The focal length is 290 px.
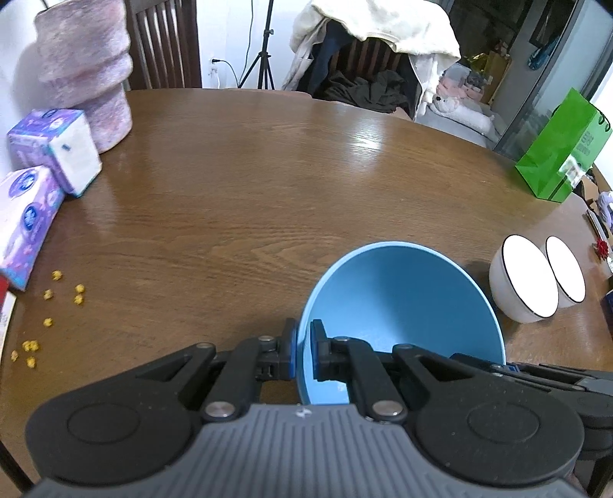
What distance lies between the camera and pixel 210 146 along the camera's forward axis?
36.0cm

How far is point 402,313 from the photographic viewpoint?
21.0cm

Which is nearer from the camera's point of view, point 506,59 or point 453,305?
point 453,305

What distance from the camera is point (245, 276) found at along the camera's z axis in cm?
27.0

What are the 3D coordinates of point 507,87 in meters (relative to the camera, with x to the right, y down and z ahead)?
(2.524, -2.091, 2.416)

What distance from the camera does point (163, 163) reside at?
330mm

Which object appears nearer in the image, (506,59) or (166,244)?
(166,244)

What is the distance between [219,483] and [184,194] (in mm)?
321

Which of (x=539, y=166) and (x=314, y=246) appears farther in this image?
(x=539, y=166)

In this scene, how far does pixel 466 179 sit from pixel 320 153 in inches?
10.68

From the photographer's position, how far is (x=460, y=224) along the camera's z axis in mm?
370

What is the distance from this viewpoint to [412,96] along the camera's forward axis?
1078mm

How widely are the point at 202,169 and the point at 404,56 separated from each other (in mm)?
1108

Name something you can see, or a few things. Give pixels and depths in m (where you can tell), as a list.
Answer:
- tall mauve ridged vase (86, 73)
- round brown wooden table (249, 199): 0.321 m

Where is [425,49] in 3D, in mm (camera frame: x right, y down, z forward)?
(496, -843, 870)

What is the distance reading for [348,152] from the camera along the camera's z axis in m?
0.403

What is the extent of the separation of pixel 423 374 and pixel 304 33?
1.197m

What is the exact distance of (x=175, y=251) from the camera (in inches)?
10.61
